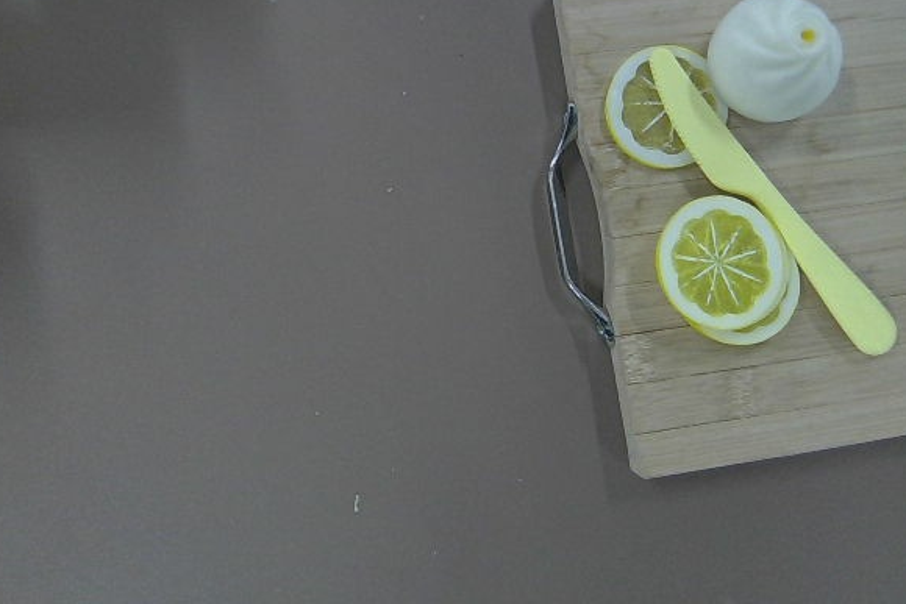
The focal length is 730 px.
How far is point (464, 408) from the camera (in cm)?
33.8
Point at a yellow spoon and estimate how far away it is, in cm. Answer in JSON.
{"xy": [767, 198], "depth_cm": 33.3}
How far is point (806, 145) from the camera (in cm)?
34.7
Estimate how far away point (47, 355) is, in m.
0.33
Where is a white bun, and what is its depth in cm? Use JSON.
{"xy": [777, 56], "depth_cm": 31.4}
